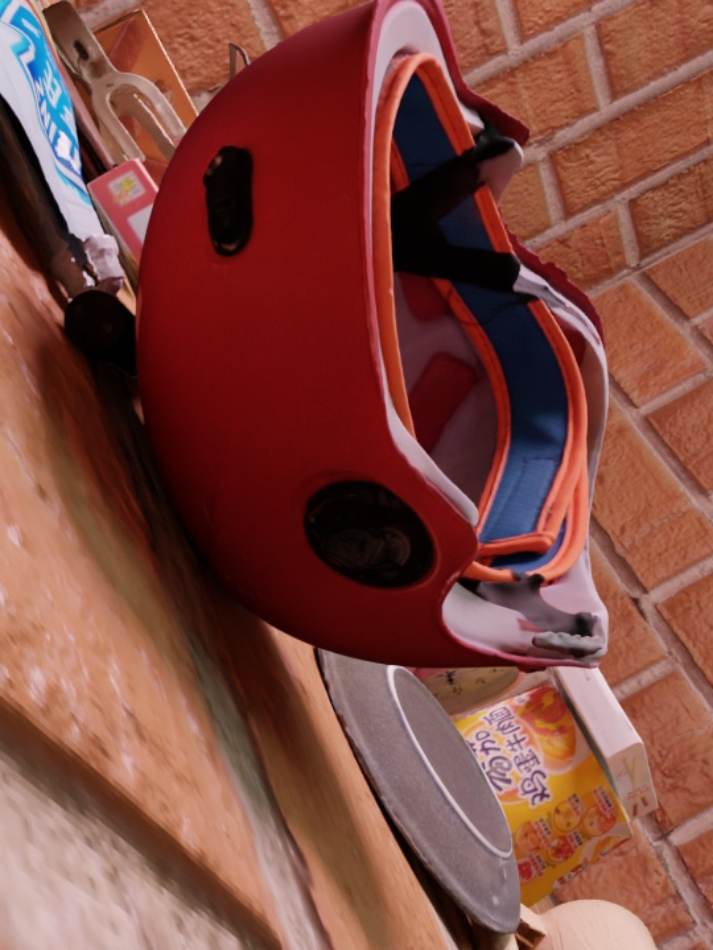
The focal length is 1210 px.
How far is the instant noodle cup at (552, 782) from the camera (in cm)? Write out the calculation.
Edges: (507, 697), (575, 875)
Real size ≈ 12.2 cm
Size in the image = √((575 - 507)² + (875 - 697)²) = 191 px
Distance from the camera = focal length · real size / size in the image = 1210 · 12.2 / 191 = 77.3 cm
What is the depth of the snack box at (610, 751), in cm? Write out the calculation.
Edges: (572, 667), (653, 810)
Real size ≈ 10.8 cm
Size in the image = √((653 - 572)² + (810 - 667)²) = 164 px
Distance from the camera = focal length · real size / size in the image = 1210 · 10.8 / 164 = 79.7 cm
